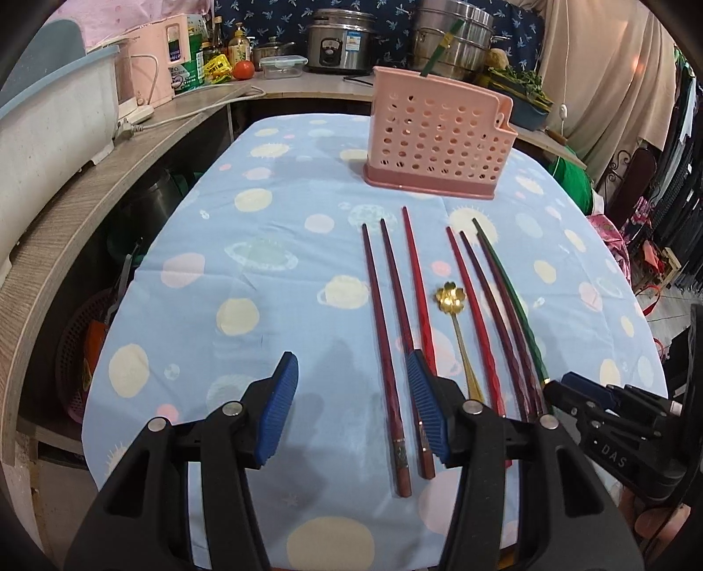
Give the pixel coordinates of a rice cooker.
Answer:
[340, 42]

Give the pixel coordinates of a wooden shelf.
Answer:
(88,211)

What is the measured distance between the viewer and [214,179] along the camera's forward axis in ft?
1.026

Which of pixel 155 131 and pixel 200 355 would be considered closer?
pixel 200 355

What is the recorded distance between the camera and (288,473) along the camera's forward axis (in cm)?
13.1

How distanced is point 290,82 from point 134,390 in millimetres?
791

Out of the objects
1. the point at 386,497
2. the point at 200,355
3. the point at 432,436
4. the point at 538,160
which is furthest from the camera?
the point at 538,160

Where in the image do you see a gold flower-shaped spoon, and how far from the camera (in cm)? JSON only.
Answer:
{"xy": [452, 302], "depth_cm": 21.0}

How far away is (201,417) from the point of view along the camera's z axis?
0.475 feet

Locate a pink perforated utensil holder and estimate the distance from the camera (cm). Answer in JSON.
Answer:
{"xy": [439, 136], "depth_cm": 26.2}

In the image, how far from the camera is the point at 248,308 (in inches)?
7.89

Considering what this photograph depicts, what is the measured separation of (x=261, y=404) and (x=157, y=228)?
21.30 inches

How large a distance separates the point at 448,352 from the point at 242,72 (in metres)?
0.956

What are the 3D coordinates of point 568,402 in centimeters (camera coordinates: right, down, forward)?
(15.5, 8.4, 13.3)

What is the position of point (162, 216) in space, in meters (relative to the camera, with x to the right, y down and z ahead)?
(-0.391, -0.142, 0.447)

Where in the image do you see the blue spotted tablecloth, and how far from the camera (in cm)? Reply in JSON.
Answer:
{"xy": [263, 272], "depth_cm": 22.3}

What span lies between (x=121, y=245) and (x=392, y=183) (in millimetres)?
552

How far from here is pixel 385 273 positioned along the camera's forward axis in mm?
233

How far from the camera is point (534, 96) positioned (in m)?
0.507

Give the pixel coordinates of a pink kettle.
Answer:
(154,66)

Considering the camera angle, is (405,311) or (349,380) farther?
(405,311)

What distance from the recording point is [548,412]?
156 mm

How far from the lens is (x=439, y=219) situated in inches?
11.27
